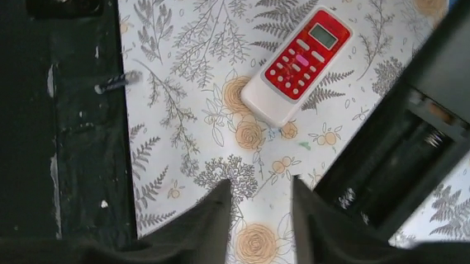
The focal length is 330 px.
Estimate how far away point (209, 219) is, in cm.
9.5
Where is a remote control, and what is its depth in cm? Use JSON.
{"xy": [276, 93], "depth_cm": 31.2}
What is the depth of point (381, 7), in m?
0.353
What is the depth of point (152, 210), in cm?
30.3
